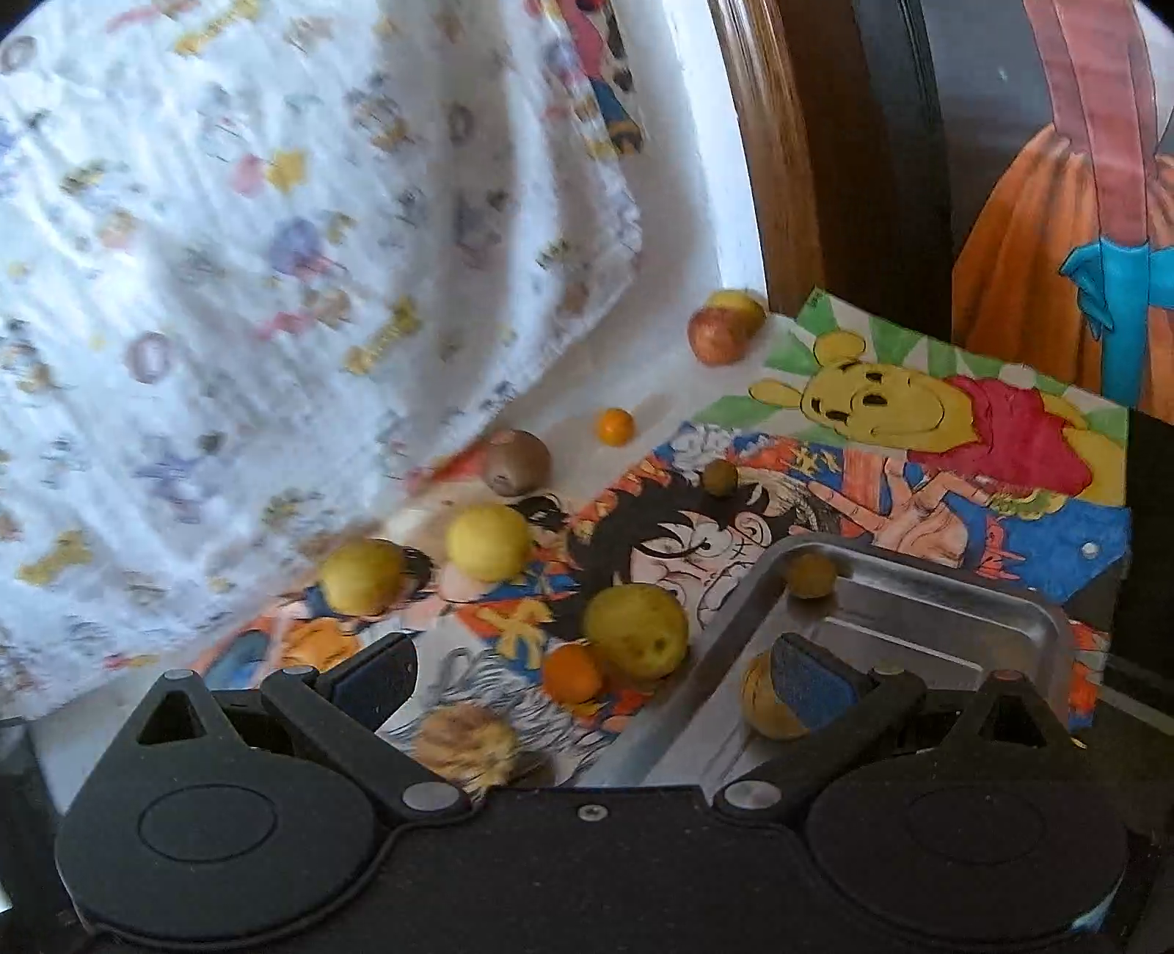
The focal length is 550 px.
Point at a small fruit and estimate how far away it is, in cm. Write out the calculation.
Position in the image: (633, 624)
Edge pixels: (597, 595), (682, 660)
Size in pixels = √((682 - 597)² + (660 - 595)²) = 107 px
Real size ≈ 5.6 cm
Distance from the camera = focal length × real size / size in pixels = 550 × 5.6 / 107 = 28.8 cm
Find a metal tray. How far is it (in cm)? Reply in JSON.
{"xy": [947, 624], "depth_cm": 25.6}
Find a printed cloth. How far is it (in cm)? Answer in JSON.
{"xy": [295, 240], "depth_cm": 29.3}
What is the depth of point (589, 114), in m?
0.400
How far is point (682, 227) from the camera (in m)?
0.556
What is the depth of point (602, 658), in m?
0.276
